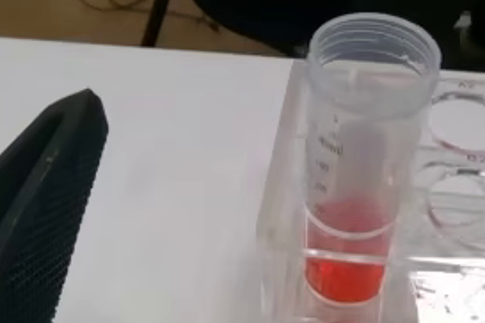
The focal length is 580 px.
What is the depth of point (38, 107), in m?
0.31
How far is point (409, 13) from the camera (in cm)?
77.0
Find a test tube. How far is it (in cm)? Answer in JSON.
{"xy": [373, 54], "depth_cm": 14.4}
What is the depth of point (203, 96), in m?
0.31
